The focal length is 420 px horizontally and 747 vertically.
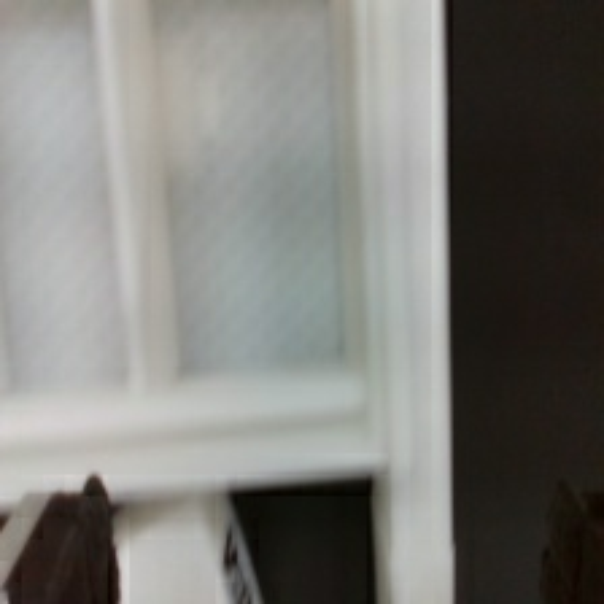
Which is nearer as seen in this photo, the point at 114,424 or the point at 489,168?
the point at 114,424

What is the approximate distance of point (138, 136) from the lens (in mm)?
151

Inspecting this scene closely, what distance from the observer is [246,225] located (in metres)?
0.16

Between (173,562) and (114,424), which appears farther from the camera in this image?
(173,562)

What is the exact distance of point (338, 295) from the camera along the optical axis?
0.529ft

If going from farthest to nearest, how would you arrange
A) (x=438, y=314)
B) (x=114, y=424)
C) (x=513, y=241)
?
(x=513, y=241) > (x=438, y=314) > (x=114, y=424)

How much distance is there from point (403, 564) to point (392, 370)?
0.05 meters

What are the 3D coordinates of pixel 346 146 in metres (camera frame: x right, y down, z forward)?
(0.015, -0.031, 0.156)

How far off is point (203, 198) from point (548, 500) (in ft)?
0.50

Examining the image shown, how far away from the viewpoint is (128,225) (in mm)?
154

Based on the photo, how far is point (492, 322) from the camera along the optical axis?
0.17 m

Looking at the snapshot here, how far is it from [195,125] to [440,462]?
0.351 ft

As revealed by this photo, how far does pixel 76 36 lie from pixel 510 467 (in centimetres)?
18.6

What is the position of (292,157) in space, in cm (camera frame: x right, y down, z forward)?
(-0.5, -2.9, 15.6)

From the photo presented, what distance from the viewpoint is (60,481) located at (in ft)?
0.38

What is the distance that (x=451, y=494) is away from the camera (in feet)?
0.56

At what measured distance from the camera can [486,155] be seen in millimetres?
159

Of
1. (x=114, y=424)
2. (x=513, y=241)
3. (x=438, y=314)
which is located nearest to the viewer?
(x=114, y=424)

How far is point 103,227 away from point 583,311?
183 millimetres

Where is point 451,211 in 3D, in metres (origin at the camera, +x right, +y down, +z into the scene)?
(0.054, -0.018, 0.160)

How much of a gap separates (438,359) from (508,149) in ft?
0.19

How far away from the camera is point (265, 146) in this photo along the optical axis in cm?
15.5

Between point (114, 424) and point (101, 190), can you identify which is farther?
point (101, 190)
